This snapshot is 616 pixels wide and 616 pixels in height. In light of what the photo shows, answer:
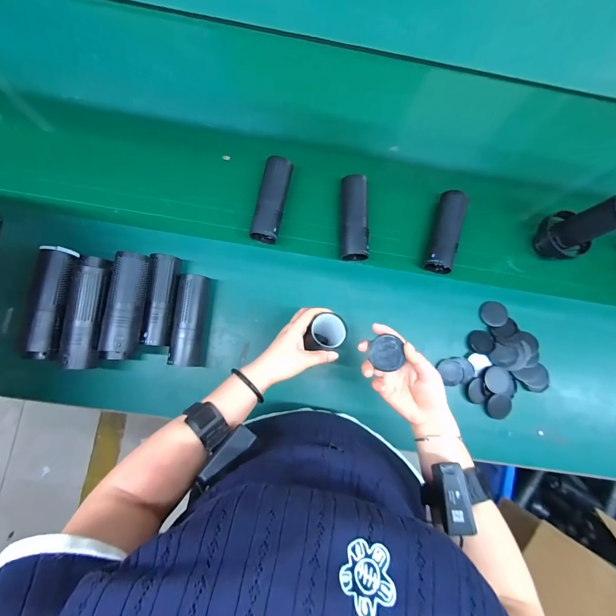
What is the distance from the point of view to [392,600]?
18.7cm

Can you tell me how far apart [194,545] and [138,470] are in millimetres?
171

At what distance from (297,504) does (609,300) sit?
0.898 m

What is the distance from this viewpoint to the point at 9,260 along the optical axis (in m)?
0.584

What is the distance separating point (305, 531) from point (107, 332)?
444 millimetres

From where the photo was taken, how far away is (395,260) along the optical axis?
2.137 feet

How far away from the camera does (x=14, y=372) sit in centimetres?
52.8

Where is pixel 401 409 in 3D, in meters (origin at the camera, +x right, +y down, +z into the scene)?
(0.129, 0.140, 0.430)

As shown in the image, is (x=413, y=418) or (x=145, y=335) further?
(x=145, y=335)

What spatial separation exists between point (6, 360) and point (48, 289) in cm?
17.2

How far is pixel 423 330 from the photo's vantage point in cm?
63.9

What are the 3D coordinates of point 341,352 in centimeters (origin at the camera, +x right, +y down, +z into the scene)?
(6.6, 8.7, 61.1)

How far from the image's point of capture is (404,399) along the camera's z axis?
427mm

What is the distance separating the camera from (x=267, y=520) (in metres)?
0.203

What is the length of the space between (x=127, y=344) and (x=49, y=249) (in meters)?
0.197

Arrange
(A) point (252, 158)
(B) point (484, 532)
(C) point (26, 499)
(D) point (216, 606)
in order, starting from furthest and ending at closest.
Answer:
1. (C) point (26, 499)
2. (A) point (252, 158)
3. (B) point (484, 532)
4. (D) point (216, 606)

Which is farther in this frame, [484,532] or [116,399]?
[116,399]

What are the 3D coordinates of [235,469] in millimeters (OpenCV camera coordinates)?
(-82, 181, 348)

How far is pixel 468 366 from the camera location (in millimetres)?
602

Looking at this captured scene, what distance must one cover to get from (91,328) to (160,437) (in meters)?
0.257

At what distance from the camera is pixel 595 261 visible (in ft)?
2.382

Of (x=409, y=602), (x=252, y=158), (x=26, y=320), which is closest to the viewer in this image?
(x=409, y=602)
